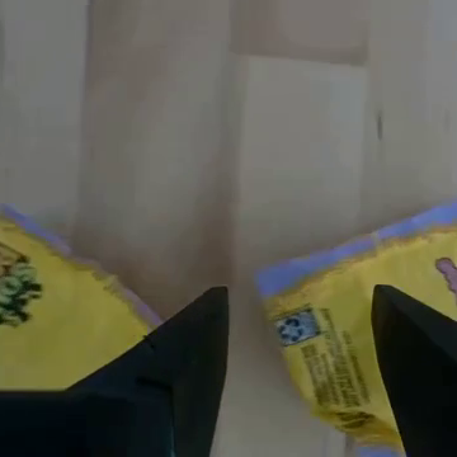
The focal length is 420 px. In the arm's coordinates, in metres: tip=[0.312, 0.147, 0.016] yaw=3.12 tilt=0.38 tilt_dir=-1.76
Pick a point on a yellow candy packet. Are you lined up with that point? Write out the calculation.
Yellow candy packet: at (41, 319)
Going straight down, the gripper lands at: (288, 296)
Gap right in the picture ≈ -0.066 m
Gap up in the picture ≈ -0.005 m
Picture right, in the arm's axes = (cos(yaw), sin(yaw)) = (cos(3.12), sin(3.12)) = (-1.000, 0.022)
Picture up, in the arm's axes = (-sin(yaw), cos(yaw)) = (-0.022, -1.000)
Move = gap right × picture right + gap up × picture up = -0.066 × (-1.000, 0.022) + (-0.005) × (-0.022, -1.000) = (0.066, 0.004) m
Target = tip + move = (0.312, 0.147) + (0.066, 0.004) = (0.378, 0.151) m
Length of the move = √(0.066² + 0.004²) = 0.066 m
Lined up (within 0.02 m)? 0.066 ≥ 0.02, so no
